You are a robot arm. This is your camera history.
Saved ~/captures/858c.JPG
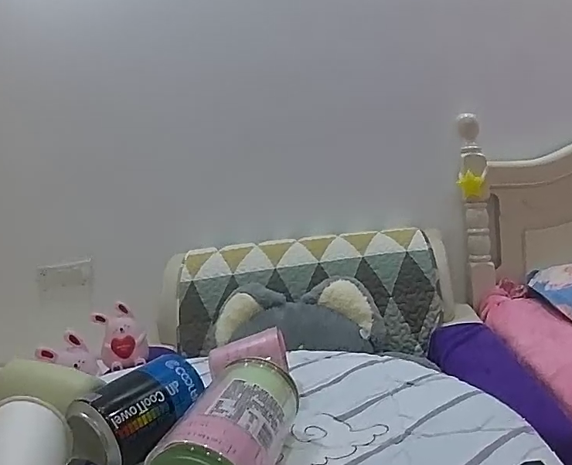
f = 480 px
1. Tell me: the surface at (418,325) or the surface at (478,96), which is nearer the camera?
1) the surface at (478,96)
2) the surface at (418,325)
2) the surface at (418,325)
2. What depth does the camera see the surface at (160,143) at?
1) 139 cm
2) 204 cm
1) 139 cm
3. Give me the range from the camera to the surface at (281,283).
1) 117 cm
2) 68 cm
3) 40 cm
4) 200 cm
1) 117 cm
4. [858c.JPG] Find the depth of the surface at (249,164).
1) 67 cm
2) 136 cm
2) 136 cm
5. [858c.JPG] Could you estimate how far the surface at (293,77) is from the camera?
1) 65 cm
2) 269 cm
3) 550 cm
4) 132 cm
4) 132 cm
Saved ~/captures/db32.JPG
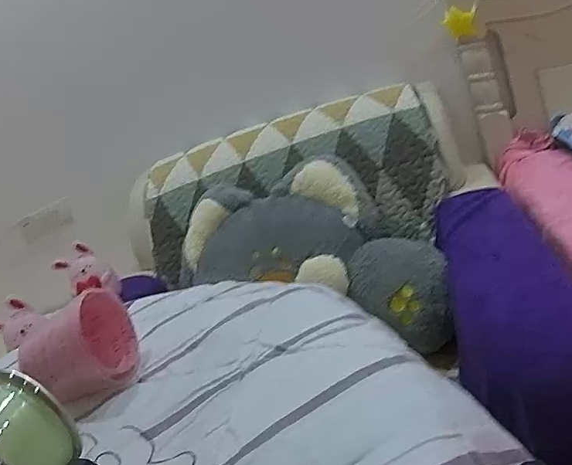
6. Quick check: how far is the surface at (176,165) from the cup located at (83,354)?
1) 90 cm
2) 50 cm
1) 90 cm
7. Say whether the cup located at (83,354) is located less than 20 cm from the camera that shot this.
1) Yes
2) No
2) No
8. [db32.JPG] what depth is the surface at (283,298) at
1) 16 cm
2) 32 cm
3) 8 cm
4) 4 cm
2) 32 cm
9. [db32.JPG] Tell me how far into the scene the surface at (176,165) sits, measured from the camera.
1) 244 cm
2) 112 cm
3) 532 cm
2) 112 cm
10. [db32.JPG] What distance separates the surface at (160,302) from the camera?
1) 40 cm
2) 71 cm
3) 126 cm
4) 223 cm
1) 40 cm
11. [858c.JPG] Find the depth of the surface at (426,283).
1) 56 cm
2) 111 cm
2) 111 cm
